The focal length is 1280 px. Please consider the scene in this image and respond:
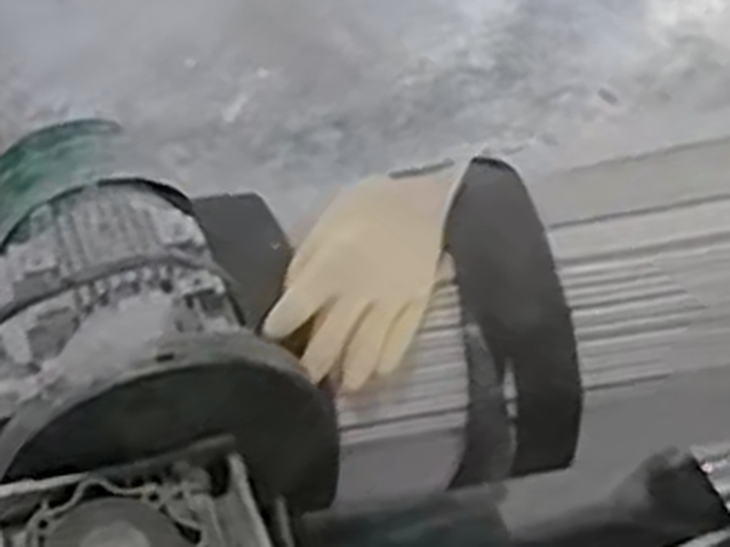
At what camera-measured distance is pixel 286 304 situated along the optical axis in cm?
93.8

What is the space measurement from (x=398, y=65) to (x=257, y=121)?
0.265 metres

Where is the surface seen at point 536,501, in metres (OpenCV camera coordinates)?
(0.163, 0.217, 1.220)

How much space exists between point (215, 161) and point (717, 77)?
0.855 m

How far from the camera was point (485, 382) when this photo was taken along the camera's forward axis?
3.144ft

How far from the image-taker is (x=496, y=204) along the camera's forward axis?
1022 mm

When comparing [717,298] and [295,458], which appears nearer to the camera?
[295,458]

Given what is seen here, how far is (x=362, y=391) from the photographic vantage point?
938mm

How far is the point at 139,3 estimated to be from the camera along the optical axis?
2209mm

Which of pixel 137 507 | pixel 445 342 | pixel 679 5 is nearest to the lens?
pixel 137 507

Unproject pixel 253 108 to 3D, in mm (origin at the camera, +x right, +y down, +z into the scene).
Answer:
(-180, -266, 2071)

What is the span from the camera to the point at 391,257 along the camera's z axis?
3.153ft

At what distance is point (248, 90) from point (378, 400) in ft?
4.004

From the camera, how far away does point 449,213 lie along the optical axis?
1010 mm

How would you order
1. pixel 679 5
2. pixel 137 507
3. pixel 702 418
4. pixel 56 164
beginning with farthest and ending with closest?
pixel 679 5 → pixel 702 418 → pixel 56 164 → pixel 137 507

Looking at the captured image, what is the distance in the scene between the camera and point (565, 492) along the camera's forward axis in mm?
1225

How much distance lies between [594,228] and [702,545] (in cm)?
28.0

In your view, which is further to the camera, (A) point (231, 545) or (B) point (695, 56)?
(B) point (695, 56)

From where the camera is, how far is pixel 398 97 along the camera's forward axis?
6.935 ft

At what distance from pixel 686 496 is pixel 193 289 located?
0.646m

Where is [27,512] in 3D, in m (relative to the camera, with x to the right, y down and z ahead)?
(-0.180, 0.127, 0.672)

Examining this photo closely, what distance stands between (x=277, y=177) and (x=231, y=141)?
0.309 feet

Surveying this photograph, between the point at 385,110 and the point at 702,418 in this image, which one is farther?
the point at 385,110
